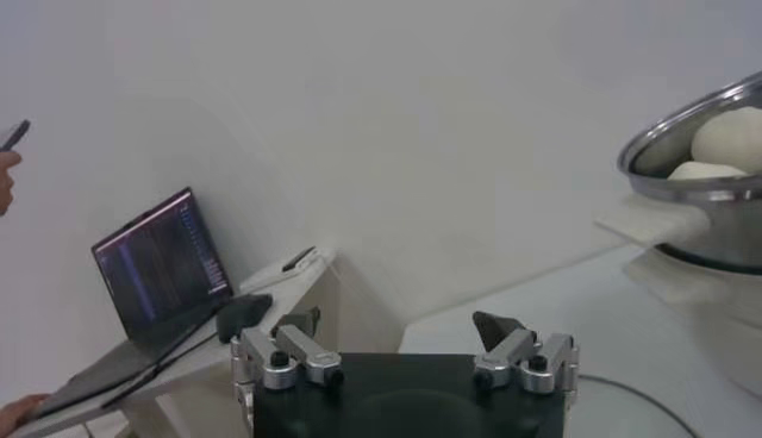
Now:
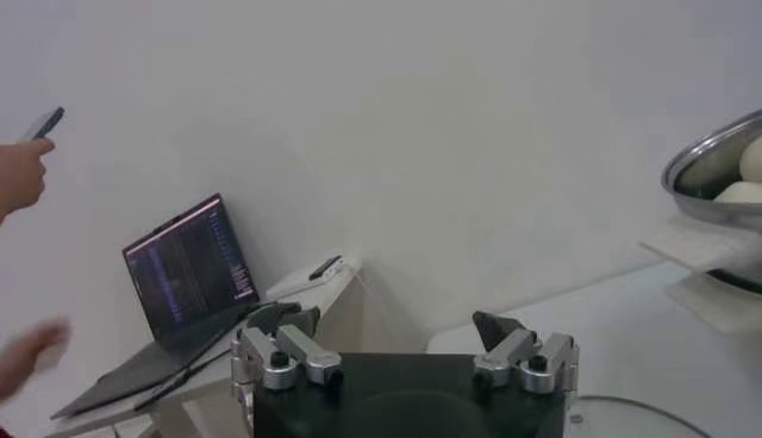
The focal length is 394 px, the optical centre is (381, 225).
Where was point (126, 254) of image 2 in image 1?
[96, 251]
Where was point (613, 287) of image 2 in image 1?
[580, 270]
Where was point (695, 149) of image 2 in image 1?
[650, 132]
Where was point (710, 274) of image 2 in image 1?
[657, 249]
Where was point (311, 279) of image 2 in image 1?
[284, 270]
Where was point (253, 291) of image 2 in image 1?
[226, 284]
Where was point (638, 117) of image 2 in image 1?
[602, 103]
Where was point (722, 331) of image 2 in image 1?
[669, 304]
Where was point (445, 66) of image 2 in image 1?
[414, 53]
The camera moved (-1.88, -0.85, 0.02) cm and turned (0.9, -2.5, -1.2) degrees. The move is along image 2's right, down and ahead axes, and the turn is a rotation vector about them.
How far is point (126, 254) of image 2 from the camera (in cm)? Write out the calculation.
In image 1: (96, 251)
Lens distortion: small
Corrected for the turn = (96, 251) rotated by (-0.9, 2.5, 1.2) degrees = (121, 251)
Shift in x = 121 - 126 = -5 px, too small to triangulate
Depth ≈ 103.1 cm
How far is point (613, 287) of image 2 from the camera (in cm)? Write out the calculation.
In image 1: (580, 270)
Lens distortion: small
Corrected for the turn = (580, 270) rotated by (-0.9, 2.5, 1.2) degrees = (601, 282)
Shift in x = 601 - 613 = -12 px
Pixels from centre = 601 - 381 = 220 px
Depth = (focal length * move right - pixels from centre * move ahead) / shift = (394 * (-1.88) - 220 * 0.02) / (-12) = (-740.72 - 4.4) / (-12) = -745.12 / (-12) = 62.1 cm
